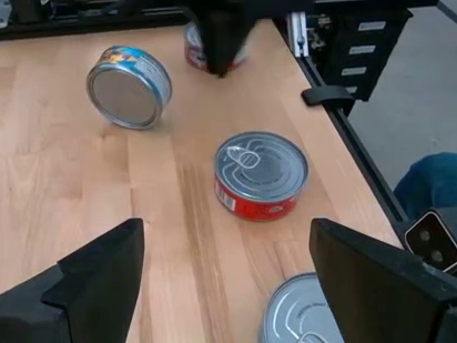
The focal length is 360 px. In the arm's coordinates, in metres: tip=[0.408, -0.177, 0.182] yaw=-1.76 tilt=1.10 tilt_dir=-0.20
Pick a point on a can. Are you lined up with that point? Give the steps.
Can: pixel (129, 80)
Going straight down, the gripper lands: below the image
Error right in the image ≈ -0.075 m
Error up in the image ≈ 0.251 m
Image right, in the arm's axes = (cos(yaw), sin(yaw)) = (cos(-1.76), sin(-1.76)) = (-0.188, -0.982)
Image up, in the arm's axes = (-sin(yaw), cos(yaw)) = (0.982, -0.188)
Move = error right × image right + error up × image up = -0.075 × (-0.188, -0.982) + 0.251 × (0.982, -0.188) = (0.261, 0.026) m
Goal = tip + move = (0.408, -0.177) + (0.261, 0.026) = (0.669, -0.151) m
Distance to move = √(0.261² + 0.026²) = 0.262 m
Lined up (within 0.02 m)? 0.262 ≥ 0.02, so no
